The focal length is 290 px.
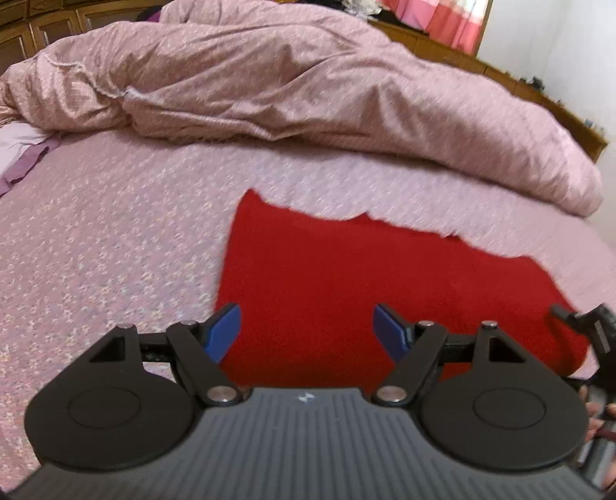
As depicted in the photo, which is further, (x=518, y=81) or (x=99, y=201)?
(x=518, y=81)

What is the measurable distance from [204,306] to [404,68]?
1.998ft

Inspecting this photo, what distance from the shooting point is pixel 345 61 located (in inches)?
18.32

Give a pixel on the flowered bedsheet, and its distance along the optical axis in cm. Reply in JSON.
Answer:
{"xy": [96, 249], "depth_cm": 27.9}

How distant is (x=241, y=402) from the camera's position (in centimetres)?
5.8

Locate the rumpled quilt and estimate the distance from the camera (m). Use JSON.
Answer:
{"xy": [308, 88], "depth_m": 0.465}

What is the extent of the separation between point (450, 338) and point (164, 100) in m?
0.527

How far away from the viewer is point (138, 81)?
435 millimetres

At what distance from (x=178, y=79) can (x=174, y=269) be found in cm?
36.5

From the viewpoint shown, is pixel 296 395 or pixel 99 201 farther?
pixel 99 201

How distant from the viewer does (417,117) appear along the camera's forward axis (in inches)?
18.91

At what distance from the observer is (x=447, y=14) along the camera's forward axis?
63.94 inches

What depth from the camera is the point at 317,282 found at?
0.880ft

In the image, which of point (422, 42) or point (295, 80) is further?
point (422, 42)

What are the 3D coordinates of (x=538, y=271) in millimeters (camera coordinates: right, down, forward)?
(359, 45, 343)

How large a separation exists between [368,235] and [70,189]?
1.534 feet

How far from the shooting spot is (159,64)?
40.5cm

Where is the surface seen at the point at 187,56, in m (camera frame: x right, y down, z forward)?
(-0.214, -0.331, 0.402)

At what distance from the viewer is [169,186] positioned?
38.8 centimetres
